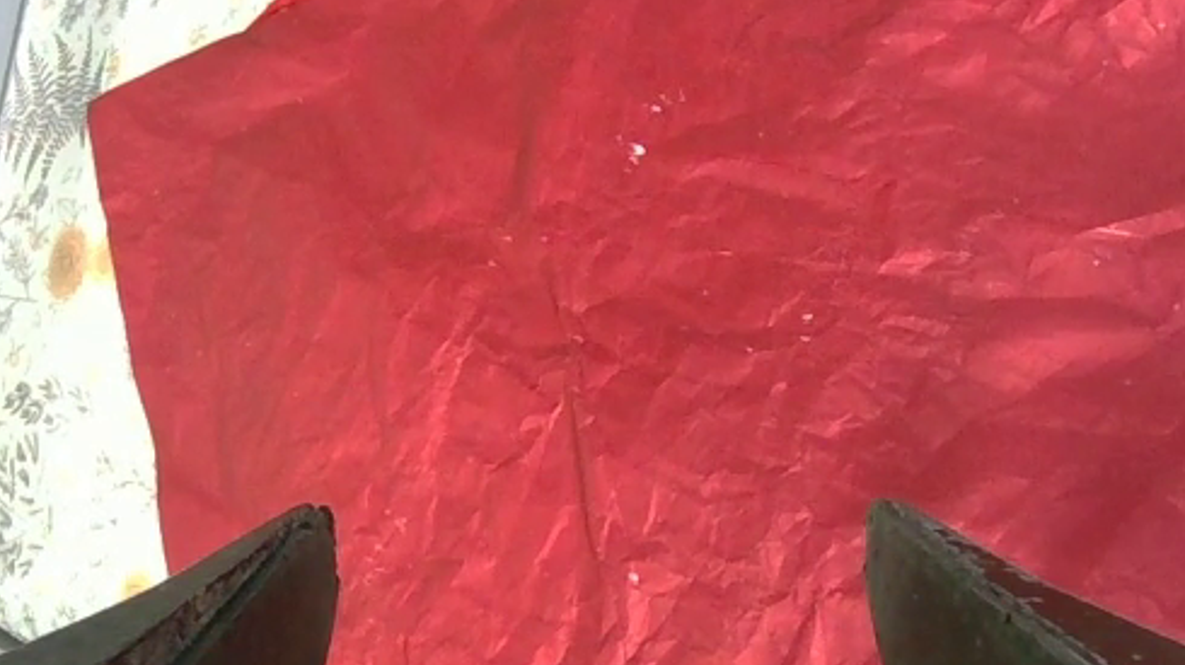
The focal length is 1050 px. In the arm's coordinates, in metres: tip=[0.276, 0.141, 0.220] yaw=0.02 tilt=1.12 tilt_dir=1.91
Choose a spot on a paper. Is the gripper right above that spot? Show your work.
Paper: at (811, 177)
Going straight down, the gripper lands at: (983, 535)
Error right in the picture ≈ -0.051 m
Error up in the picture ≈ 0.126 m
Picture right, in the arm's axes = (cos(yaw), sin(yaw)) = (cos(0.02), sin(0.02)) = (1.000, 0.020)
Picture up, in the arm's axes = (-sin(yaw), cos(yaw)) = (-0.020, 1.000)
Move = error right × picture right + error up × picture up = -0.051 × (1.000, 0.020) + 0.126 × (-0.020, 1.000) = (-0.054, 0.125) m
Target = tip + move = (0.276, 0.141) + (-0.054, 0.125) = (0.222, 0.266) m
Distance to move = √((-0.054)² + 0.125²) = 0.136 m
Lined up (within 0.02 m)? 0.136 ≥ 0.02, so no
